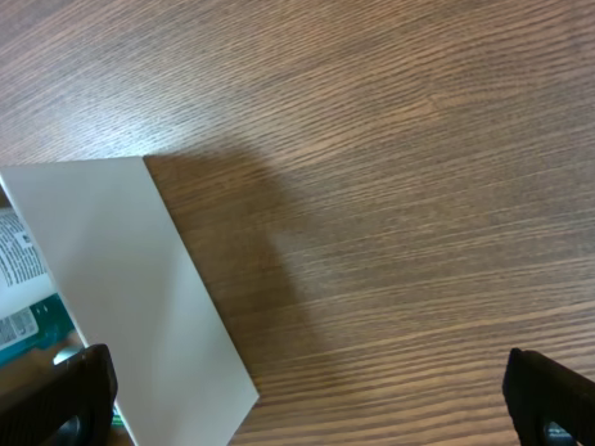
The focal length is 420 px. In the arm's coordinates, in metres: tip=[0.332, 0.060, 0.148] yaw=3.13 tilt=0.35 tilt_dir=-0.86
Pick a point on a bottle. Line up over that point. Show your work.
Bottle: pixel (36, 328)
Where the gripper would land: (384, 228)
Offset right in the picture ≈ -0.223 m
Offset up in the picture ≈ -0.073 m
Picture right, in the arm's axes = (cos(yaw), sin(yaw)) = (cos(3.13), sin(3.13)) = (-1.000, 0.012)
Picture up, in the arm's axes = (-sin(yaw), cos(yaw)) = (-0.012, -1.000)
Move = offset right × picture right + offset up × picture up = -0.223 × (-1.000, 0.012) + (-0.073) × (-0.012, -1.000) = (0.224, 0.070) m
Goal = tip + move = (0.332, 0.060) + (0.224, 0.070) = (0.556, 0.130) m
Distance to move = √(0.224² + 0.070²) = 0.235 m
Lined up before the move (within 0.02 m)? 0.235 ≥ 0.02, so no
